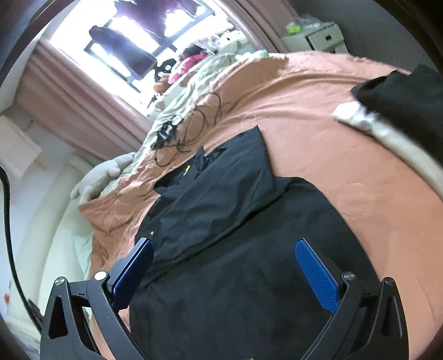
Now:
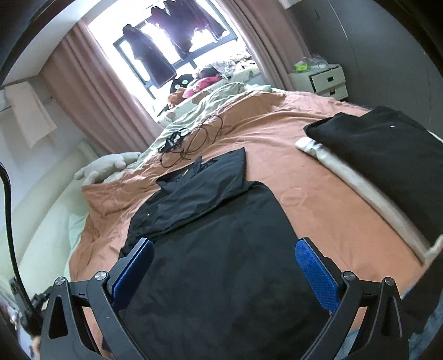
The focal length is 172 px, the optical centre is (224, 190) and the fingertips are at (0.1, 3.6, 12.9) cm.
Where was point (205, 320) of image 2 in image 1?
out of view
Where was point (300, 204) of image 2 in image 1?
[370, 212]
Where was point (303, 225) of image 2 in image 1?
[380, 246]
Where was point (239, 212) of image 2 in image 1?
[277, 230]
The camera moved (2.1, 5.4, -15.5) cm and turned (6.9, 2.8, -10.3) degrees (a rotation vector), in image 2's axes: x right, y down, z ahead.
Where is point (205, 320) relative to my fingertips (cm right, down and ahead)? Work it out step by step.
Match in image 1: out of view, so can't triangulate
Estimated depth: about 23.6 cm
Right of the camera: about -3.2 cm
Down from the camera: about 22.7 cm
From the fingertips = (right, down, depth) - fingertips = (-3.2, 22.7, 23.6) - (0.1, 3.6, 12.9) = (-3.3, 19.1, 10.7) cm
Between the fingers? no
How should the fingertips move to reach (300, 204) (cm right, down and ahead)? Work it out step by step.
Match in image 1: (370, 212)
Lens distortion: too large to triangulate
Estimated depth: about 33.0 cm
Right of the camera: about 15.8 cm
Down from the camera: about 2.9 cm
From the fingertips = (right, down, depth) - fingertips = (15.8, 2.9, 33.0) - (0.1, 3.6, 12.9) = (15.7, -0.7, 20.1) cm
Between the fingers? no
